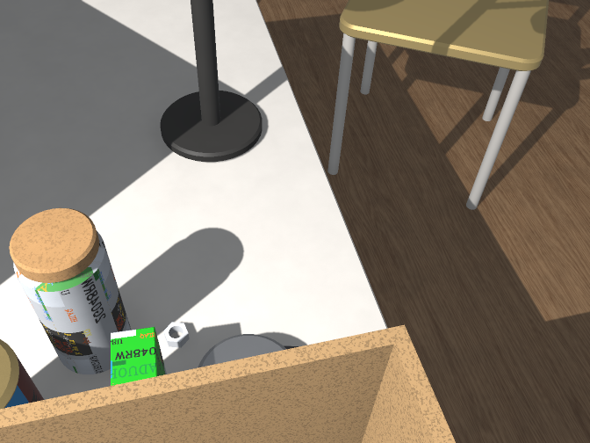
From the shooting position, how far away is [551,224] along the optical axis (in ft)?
5.223

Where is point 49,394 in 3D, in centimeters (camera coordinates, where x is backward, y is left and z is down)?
(-50.3, 20.6, 14.5)

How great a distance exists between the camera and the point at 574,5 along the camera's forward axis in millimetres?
2320

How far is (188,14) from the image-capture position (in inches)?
35.22

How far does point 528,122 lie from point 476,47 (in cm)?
65.7

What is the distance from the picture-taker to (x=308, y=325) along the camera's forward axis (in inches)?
21.94

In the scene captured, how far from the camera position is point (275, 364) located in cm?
34.4

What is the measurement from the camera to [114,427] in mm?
345

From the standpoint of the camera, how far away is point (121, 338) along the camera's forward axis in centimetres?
44.0

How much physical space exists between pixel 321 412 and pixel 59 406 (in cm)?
16.9

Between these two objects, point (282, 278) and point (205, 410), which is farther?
point (282, 278)

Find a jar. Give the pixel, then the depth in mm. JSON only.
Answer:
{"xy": [70, 286], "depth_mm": 419}

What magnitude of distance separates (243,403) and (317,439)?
10.2 cm

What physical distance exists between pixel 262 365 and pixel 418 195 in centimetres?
135.2

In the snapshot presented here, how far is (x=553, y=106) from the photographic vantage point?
191.4 centimetres

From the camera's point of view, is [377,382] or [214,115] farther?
[214,115]

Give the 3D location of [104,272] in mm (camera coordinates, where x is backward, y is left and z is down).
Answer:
(-443, 140, 37)

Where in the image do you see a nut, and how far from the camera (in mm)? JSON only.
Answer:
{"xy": [176, 329], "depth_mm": 543}

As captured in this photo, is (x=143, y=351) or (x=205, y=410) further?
(x=143, y=351)
